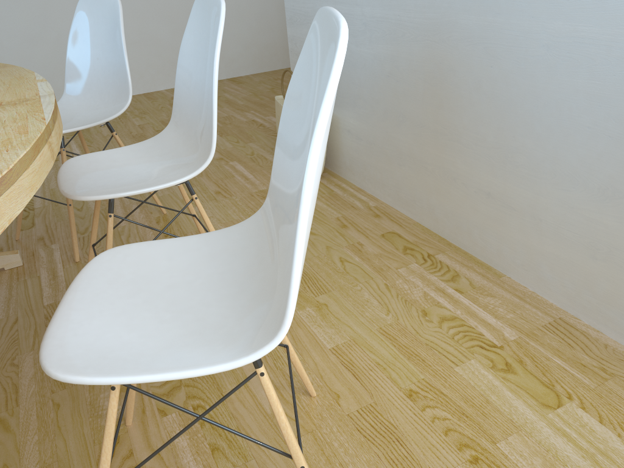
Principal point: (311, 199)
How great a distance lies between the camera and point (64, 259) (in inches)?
80.2

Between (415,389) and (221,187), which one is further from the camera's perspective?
(221,187)

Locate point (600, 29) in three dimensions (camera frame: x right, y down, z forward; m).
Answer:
(0.65, -0.38, 1.22)

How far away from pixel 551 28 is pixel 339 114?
1.19 m

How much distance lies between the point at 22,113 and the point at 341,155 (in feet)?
5.22

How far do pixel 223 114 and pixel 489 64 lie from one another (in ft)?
8.22

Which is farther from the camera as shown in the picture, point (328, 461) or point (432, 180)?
point (432, 180)

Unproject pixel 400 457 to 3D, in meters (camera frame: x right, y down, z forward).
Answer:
(0.19, 0.54, 1.13)

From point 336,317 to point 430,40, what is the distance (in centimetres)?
93

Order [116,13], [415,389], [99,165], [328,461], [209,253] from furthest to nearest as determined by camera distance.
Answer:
[116,13] → [99,165] → [415,389] → [328,461] → [209,253]

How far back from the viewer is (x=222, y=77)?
4.90 meters

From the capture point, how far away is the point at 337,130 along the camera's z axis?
97.3 inches

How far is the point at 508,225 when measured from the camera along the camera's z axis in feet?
5.38

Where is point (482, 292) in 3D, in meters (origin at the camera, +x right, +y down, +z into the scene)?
(0.52, 0.28, 1.63)

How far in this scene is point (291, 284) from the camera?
692 mm

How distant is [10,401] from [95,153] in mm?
712

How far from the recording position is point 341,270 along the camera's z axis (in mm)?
1807

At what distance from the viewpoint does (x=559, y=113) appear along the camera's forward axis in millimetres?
1370

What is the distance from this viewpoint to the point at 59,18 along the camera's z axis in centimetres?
416

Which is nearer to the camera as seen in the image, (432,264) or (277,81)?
(432,264)

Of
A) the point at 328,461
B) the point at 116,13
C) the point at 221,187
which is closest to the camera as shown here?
the point at 328,461

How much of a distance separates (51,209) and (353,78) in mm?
1496

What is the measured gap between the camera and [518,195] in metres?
1.57
